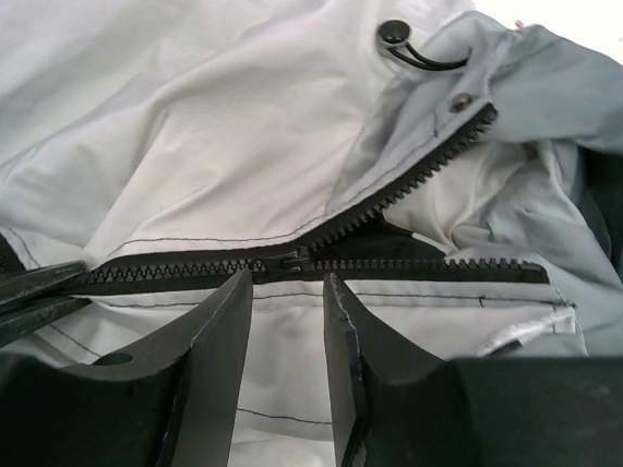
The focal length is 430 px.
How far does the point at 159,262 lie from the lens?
17.5 cm

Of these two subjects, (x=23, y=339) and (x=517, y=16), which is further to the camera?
(x=517, y=16)

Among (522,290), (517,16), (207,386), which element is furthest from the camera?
(517,16)

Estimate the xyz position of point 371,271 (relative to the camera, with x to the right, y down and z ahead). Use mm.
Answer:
(25, 16, 179)

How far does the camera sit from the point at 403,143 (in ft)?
0.62

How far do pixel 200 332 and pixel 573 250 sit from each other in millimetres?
173

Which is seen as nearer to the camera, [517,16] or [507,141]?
[507,141]

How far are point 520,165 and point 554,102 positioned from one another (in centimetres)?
3.3

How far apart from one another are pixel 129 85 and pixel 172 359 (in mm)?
162

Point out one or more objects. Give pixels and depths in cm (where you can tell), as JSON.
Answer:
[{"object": "slider", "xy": [288, 260], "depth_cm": 18.2}, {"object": "cord toggle", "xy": [397, 35]}]

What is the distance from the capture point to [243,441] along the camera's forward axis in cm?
21.6

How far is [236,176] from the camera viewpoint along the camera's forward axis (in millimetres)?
195

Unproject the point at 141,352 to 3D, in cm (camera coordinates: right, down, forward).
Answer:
(-3.1, 2.2, 7.8)

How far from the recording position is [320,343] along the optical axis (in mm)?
183

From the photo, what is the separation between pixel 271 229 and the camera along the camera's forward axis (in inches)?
7.90

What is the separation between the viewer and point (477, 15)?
213 mm

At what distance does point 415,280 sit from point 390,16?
132 mm

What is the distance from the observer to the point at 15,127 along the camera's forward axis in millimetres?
188
